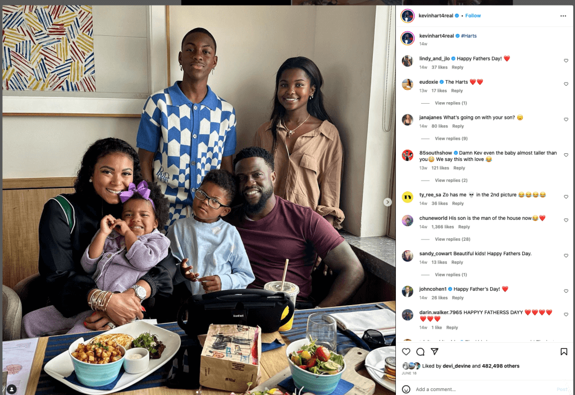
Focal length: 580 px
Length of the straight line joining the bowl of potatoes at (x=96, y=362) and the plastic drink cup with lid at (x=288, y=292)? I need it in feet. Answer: 2.1 feet or so.
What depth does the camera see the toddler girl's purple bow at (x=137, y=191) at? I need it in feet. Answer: Close to 6.8 feet.
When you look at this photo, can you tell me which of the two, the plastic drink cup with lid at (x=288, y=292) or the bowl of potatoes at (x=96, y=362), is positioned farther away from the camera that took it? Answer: The plastic drink cup with lid.
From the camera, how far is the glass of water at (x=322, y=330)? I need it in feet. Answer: Roughly 5.2 feet from the viewpoint.
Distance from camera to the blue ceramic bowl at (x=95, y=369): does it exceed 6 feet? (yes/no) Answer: No.
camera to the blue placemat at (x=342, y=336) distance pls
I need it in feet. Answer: 5.7 feet.
